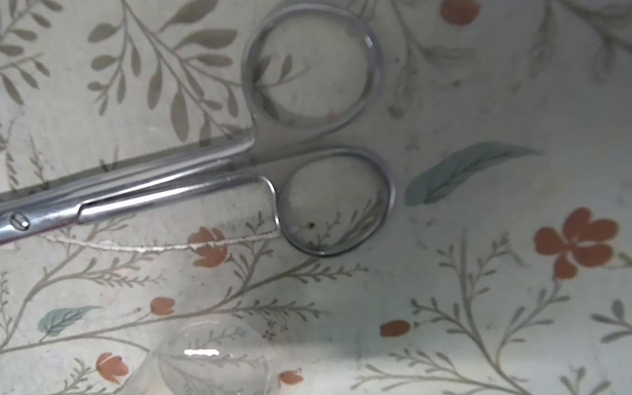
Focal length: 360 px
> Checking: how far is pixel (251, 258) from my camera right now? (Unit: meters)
0.100 m.
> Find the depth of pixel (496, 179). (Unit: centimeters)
9.9 cm.
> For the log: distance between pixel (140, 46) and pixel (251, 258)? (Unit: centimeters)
5.8 cm.
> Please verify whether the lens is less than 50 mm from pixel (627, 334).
No.
